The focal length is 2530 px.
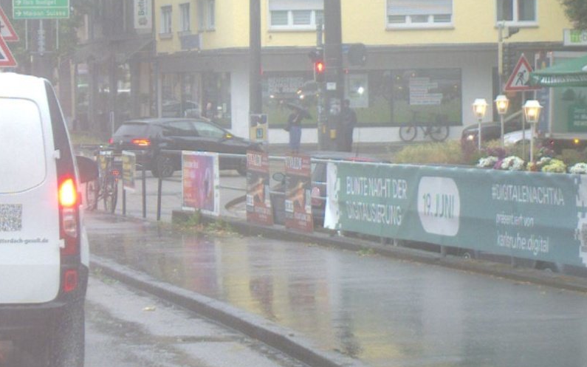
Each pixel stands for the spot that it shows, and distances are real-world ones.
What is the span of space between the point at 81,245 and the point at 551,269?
7983 millimetres

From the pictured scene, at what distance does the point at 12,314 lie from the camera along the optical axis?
13.8m

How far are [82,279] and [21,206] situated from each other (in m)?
0.54

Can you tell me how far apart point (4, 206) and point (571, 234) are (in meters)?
7.42

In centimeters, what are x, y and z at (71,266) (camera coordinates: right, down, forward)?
(-122, 46, 1386)

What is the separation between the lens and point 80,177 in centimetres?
1389

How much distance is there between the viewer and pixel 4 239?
13.8 m

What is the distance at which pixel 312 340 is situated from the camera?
16240 millimetres

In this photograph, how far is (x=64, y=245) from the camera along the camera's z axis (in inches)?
545

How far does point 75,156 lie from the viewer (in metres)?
13.9

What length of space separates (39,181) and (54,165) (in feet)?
0.42

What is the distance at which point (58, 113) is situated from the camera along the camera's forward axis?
13936 mm

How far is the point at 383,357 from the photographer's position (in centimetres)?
1501

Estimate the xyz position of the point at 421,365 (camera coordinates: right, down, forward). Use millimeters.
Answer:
(721, 1022, 14394)

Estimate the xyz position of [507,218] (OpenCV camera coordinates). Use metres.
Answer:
(1.81, 0.29, 21.63)

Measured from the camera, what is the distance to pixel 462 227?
22953mm
